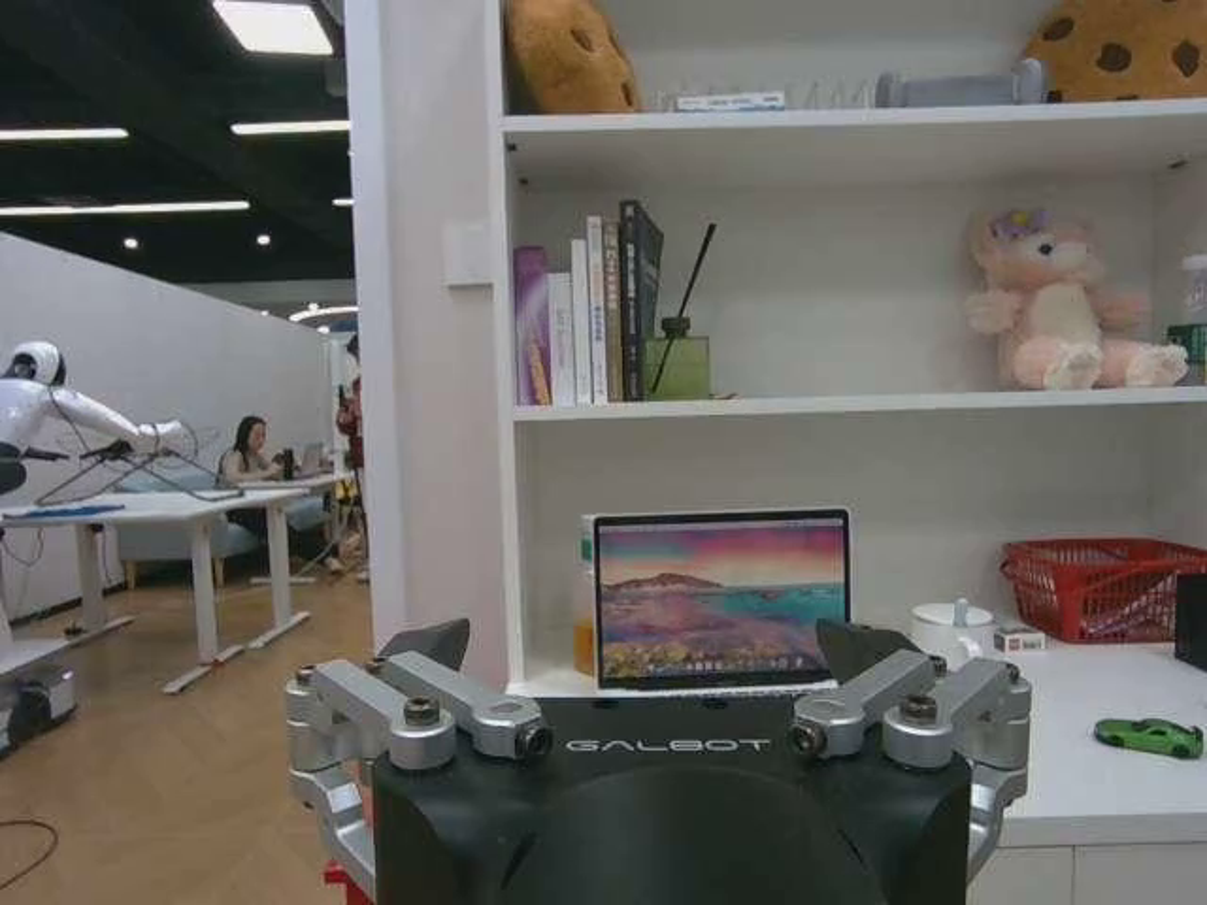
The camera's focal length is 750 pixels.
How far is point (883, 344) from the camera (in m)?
1.15
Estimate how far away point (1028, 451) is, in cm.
115.9
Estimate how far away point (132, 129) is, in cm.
533.2
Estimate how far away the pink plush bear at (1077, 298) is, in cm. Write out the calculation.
Physical size ~ 24.4 cm
Opposite edges: (966, 303), (1141, 296)
Apparent size = sqrt((1141 - 966)**2 + (303 - 296)**2) = 175 px
Distance = focal length * physical size / apparent size = 750 * 24.4 / 175 = 104.6 cm
